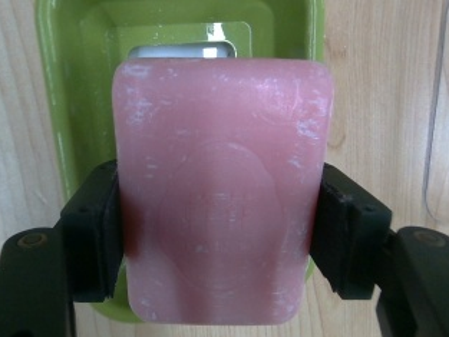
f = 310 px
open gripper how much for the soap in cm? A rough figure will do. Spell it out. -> five centimetres
